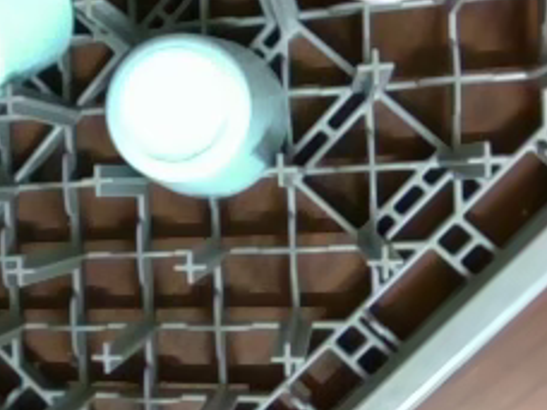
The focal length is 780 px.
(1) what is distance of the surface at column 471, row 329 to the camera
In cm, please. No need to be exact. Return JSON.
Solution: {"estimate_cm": 38}
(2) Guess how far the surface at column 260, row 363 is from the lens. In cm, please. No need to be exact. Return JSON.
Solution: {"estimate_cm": 41}
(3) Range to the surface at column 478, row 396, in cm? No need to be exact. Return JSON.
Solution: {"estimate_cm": 41}
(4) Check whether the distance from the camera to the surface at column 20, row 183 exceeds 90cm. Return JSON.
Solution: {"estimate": false}
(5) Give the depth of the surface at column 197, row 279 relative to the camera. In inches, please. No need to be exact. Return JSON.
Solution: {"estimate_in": 16}
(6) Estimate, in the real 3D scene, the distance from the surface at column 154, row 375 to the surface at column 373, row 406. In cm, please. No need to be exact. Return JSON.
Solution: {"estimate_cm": 11}
